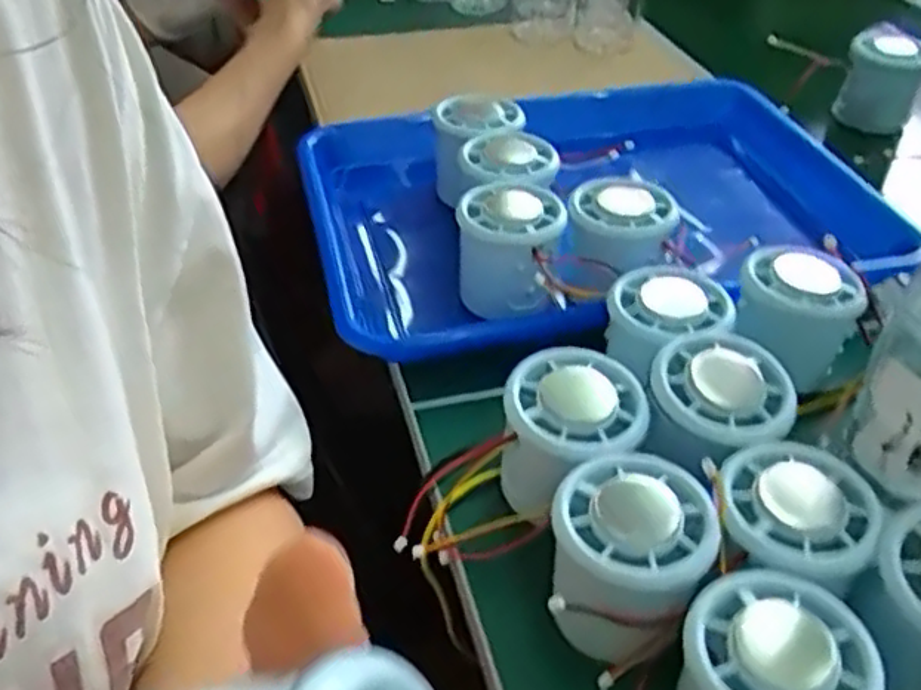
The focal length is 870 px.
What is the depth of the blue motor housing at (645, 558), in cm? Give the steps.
Edges: (623, 452), (623, 662)
Physical span ≈ 7.5 cm
Span in pixels = 662 - 452 = 210 px
Distance from the camera = focal length * physical span / span in pixels = 870 * 7.5 / 210 = 31.1 cm
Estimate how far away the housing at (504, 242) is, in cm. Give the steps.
Edges: (511, 182), (511, 317)
Physical span ≈ 7.1 cm
Span in pixels = 317 - 182 = 135 px
Distance from the camera = focal length * physical span / span in pixels = 870 * 7.1 / 135 = 45.8 cm
